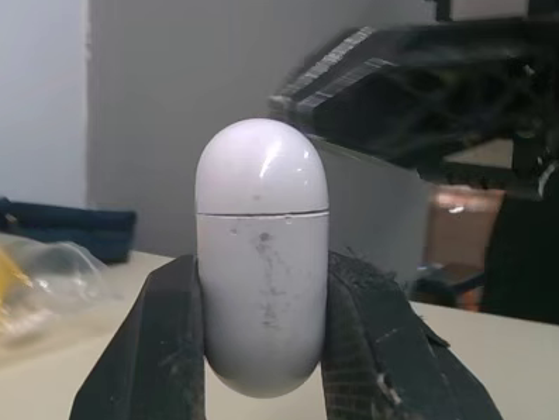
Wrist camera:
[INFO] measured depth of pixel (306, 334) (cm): 8.1
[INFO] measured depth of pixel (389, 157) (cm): 13.4
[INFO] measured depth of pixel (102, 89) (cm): 86.7
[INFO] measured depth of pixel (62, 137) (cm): 83.2
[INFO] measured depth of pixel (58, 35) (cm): 80.3
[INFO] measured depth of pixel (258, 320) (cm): 7.9
